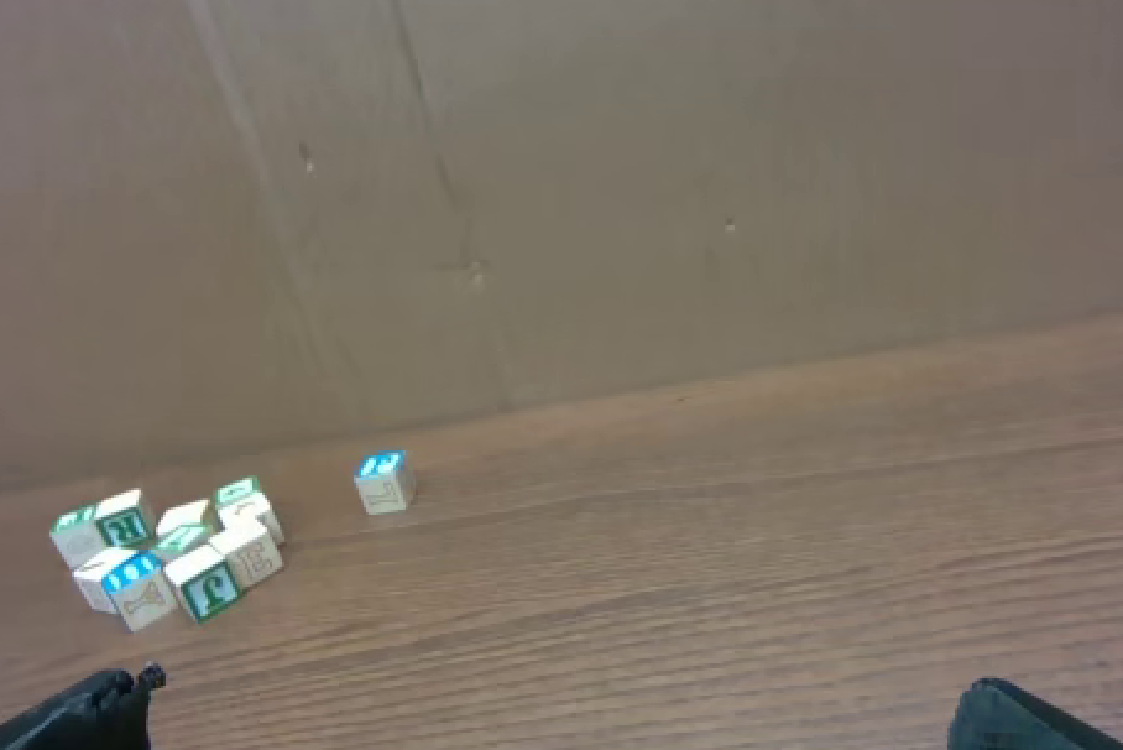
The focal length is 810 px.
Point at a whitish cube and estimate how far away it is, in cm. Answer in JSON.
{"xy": [243, 540], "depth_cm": 49.4}
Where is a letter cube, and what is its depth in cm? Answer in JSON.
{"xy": [387, 483], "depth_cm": 53.8}
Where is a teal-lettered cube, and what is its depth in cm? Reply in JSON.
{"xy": [122, 516], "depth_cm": 58.2}
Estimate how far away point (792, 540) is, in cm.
41.9
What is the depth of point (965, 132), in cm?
52.6
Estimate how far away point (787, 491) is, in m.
0.46
